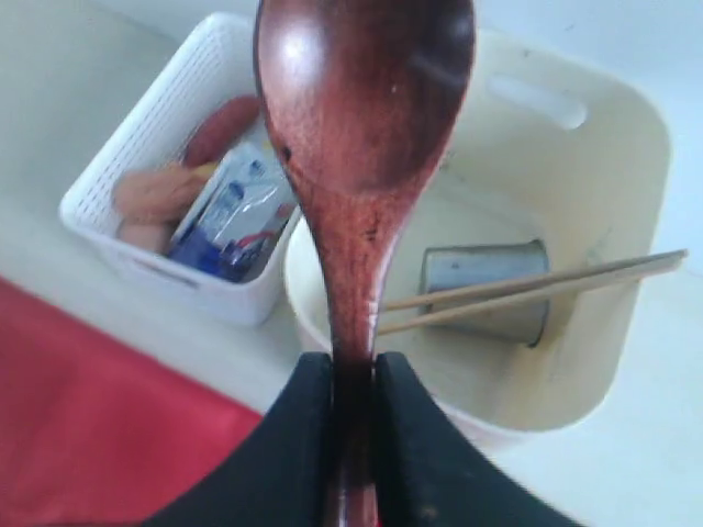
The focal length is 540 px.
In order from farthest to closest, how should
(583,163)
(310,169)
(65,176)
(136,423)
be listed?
(65,176)
(583,163)
(136,423)
(310,169)

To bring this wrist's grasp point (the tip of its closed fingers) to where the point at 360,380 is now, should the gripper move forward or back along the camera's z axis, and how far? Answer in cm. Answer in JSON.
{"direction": "back", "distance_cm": 1.9}

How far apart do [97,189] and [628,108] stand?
1.195ft

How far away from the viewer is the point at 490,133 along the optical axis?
1.421ft

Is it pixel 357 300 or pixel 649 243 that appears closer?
pixel 357 300

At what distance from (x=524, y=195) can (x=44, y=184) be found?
41.3 centimetres

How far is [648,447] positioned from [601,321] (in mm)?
142

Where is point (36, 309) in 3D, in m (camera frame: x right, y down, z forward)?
(-0.229, 0.049, 0.402)

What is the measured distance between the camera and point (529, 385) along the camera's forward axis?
0.378 meters

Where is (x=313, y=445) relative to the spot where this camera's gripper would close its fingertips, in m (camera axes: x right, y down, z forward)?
(-0.007, -0.005, -0.043)

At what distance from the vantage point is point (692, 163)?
14.89 inches

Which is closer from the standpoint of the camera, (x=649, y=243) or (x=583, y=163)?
(x=649, y=243)

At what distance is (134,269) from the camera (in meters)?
0.389

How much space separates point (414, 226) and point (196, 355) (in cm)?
20.3

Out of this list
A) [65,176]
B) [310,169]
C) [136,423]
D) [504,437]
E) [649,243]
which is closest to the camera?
[310,169]

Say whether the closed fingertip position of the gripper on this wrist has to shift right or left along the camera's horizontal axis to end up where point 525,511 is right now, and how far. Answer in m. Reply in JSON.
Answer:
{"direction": "right", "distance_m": 0.018}

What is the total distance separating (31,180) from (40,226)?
50 mm

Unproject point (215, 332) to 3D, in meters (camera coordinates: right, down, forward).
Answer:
(-0.102, 0.069, 0.413)

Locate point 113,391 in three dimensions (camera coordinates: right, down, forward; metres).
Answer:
(-0.163, 0.103, 0.377)

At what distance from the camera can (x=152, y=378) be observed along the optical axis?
0.381m

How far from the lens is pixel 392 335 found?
411 mm

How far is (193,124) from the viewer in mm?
470

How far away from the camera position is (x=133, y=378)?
38.1 centimetres

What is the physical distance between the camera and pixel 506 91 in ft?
1.324

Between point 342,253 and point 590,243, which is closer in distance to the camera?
point 342,253

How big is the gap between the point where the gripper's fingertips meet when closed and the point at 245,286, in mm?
225
